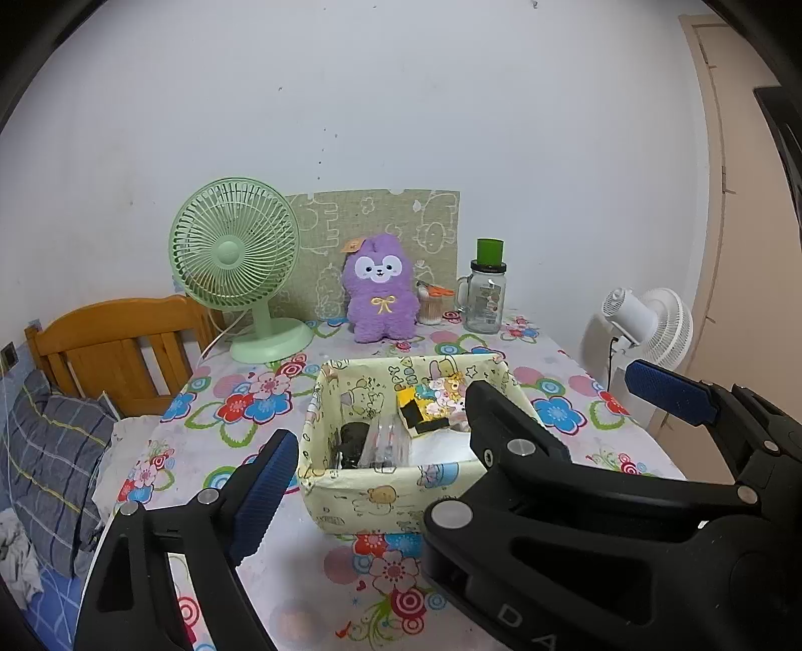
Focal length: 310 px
Question: If the camera pans right, will the green desk fan drift toward the middle of the frame?
Answer: no

Question: If this photo were turned upside down, would the green desk fan show up to the right or left of the purple plush toy?
Answer: right

